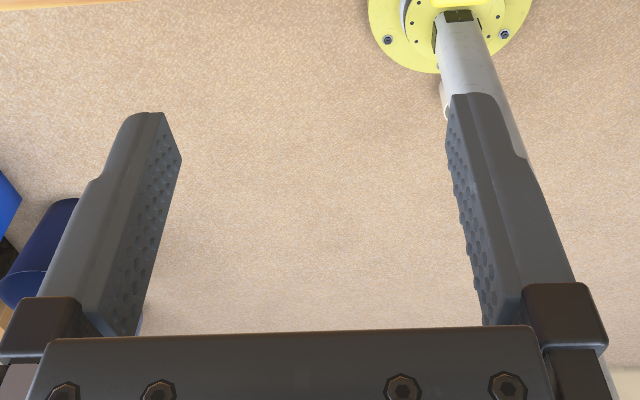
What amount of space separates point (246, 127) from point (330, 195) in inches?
14.90

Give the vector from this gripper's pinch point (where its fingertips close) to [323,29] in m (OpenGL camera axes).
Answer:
(0.011, 0.392, -1.100)

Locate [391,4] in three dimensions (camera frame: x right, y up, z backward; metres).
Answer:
(0.158, 0.433, -1.132)

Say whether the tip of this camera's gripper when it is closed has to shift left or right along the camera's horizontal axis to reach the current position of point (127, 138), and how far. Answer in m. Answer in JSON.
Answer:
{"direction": "left", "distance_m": 0.041}

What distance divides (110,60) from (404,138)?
32.30 inches

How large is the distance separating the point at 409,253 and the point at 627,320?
1155 millimetres

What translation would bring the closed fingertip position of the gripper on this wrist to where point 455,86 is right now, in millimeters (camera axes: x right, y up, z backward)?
(247, 186, -790)

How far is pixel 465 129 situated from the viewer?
0.365 ft

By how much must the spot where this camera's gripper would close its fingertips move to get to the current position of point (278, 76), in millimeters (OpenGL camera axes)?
(-105, 304, -1202)

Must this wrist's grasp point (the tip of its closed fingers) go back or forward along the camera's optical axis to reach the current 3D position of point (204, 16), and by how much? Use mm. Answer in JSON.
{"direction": "forward", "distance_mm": 1078}

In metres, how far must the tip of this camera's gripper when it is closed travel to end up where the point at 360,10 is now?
1.149

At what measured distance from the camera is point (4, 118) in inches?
56.92

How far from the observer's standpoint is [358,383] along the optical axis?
66mm

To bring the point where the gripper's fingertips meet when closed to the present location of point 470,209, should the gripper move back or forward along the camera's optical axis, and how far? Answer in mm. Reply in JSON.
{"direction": "back", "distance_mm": 24}

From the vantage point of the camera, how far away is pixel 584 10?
1187mm

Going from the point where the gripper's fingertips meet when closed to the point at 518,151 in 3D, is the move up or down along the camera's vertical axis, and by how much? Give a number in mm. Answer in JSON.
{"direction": "up", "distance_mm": 56}

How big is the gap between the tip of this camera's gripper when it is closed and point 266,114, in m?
1.324

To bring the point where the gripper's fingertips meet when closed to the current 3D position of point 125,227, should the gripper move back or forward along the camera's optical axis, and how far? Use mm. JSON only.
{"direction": "back", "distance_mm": 28}

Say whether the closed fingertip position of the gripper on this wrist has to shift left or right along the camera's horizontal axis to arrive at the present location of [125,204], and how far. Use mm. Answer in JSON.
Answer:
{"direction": "left", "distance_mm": 37}

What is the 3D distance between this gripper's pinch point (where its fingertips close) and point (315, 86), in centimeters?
125.7
